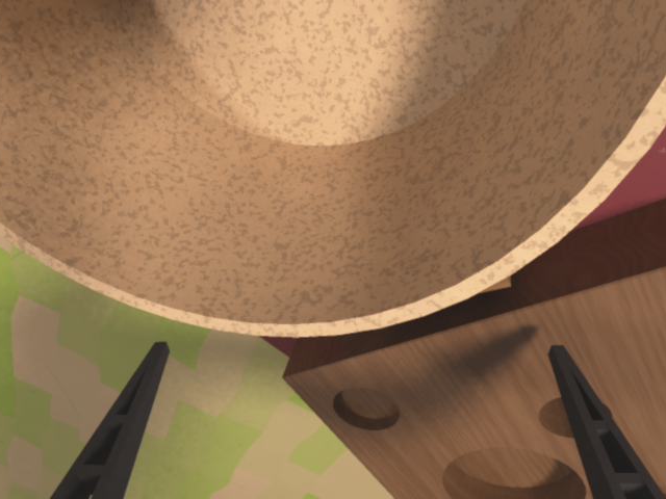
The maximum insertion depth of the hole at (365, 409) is 5mm.
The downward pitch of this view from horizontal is 51 degrees.
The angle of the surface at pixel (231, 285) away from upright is 6 degrees.
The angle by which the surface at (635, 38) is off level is 84 degrees.
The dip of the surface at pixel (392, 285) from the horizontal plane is 87 degrees.
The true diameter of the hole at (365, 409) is 25mm.
